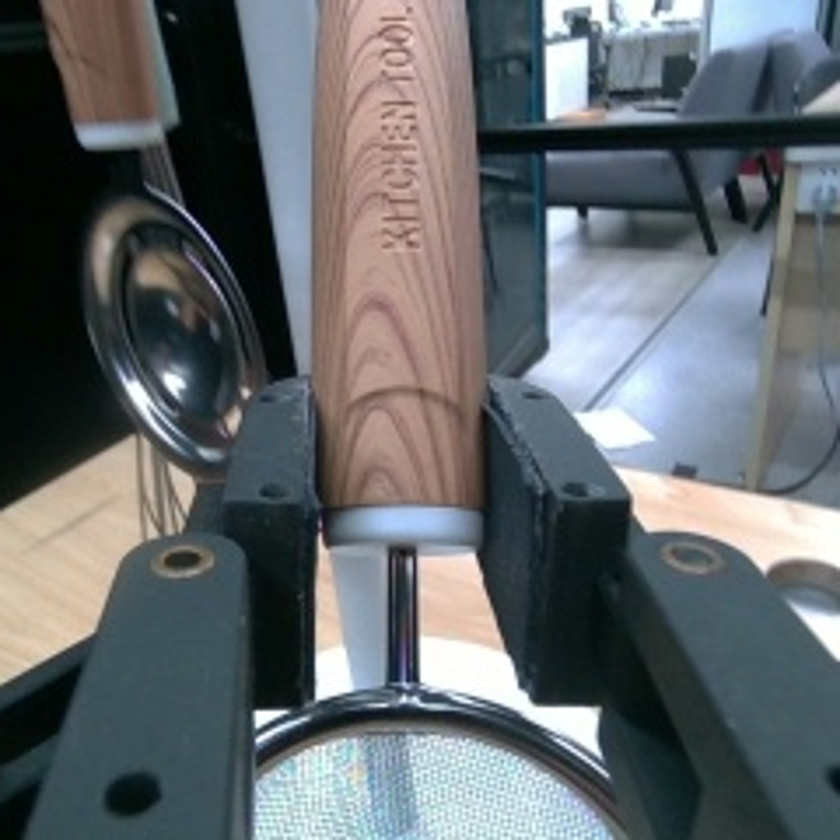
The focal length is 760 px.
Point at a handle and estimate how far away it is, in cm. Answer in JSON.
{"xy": [397, 246], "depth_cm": 10.1}
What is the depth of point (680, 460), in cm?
171.7
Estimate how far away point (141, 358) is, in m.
0.191
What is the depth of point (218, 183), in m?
1.438
